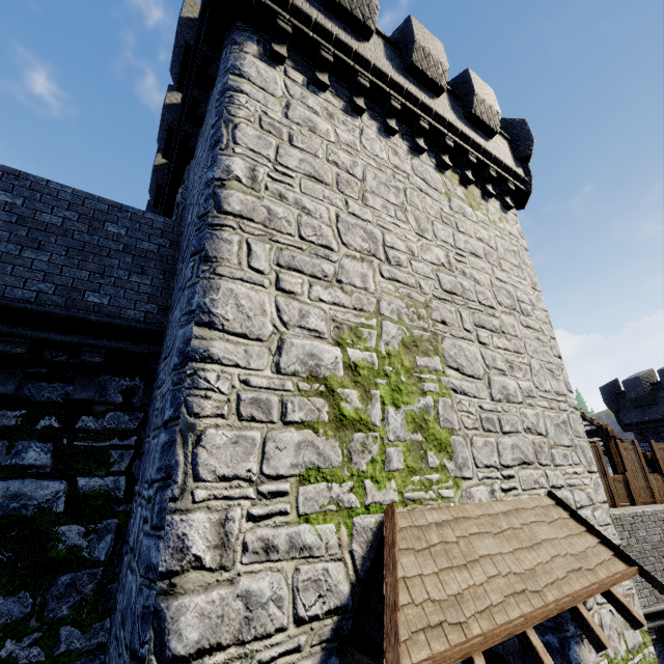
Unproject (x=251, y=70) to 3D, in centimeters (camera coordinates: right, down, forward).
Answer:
(-150, -489, 619)

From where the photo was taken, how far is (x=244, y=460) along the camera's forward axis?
3.74 meters

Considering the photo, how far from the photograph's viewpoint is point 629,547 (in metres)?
10.3

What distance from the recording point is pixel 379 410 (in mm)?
5031

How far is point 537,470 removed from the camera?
6707mm

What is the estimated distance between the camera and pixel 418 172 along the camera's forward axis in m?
8.35

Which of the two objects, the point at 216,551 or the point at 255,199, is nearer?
the point at 216,551

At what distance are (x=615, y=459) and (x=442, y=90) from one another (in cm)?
1487

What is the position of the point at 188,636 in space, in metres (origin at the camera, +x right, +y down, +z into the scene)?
(-1.28, 2.72, 2.97)

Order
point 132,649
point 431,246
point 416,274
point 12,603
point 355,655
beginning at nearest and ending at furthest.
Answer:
point 132,649 → point 355,655 → point 12,603 → point 416,274 → point 431,246

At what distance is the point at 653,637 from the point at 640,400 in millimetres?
16458

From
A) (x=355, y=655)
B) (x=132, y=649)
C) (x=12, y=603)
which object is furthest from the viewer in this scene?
(x=12, y=603)

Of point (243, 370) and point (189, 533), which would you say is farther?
point (243, 370)

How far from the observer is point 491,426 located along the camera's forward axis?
6.38m

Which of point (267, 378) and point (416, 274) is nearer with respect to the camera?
point (267, 378)

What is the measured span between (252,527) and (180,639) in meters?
1.01

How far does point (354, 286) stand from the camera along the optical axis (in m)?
5.67

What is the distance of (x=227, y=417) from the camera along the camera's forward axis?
380 centimetres

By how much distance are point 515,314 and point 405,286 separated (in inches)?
154

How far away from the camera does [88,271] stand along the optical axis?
581cm

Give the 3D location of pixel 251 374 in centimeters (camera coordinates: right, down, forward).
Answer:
(-100, 52, 414)

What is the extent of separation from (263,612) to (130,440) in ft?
12.4

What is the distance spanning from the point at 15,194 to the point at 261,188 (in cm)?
425
